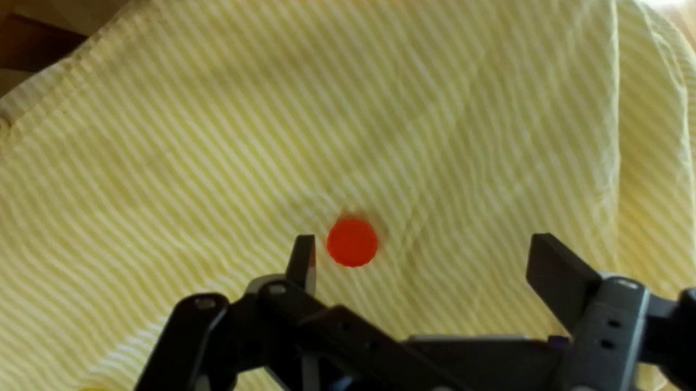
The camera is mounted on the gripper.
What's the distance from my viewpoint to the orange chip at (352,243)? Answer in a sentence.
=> The range from the camera to the orange chip at (352,243) is 25.2cm.
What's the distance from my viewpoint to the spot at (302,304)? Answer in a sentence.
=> The range from the camera to the spot at (302,304) is 10.8cm.
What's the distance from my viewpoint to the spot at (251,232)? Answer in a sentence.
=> The range from the camera to the spot at (251,232) is 25.3cm.
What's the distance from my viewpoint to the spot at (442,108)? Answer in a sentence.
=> The range from the camera to the spot at (442,108) is 23.3cm.
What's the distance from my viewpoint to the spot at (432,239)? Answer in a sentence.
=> The range from the camera to the spot at (432,239) is 26.1cm.
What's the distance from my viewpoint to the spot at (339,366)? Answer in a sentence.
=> The range from the camera to the spot at (339,366) is 8.5cm.
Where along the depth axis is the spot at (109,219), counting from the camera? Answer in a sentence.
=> The z-distance from the camera to the spot at (109,219) is 24.4cm.
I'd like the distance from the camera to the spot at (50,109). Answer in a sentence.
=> The picture puts the spot at (50,109) at a depth of 22.7cm.
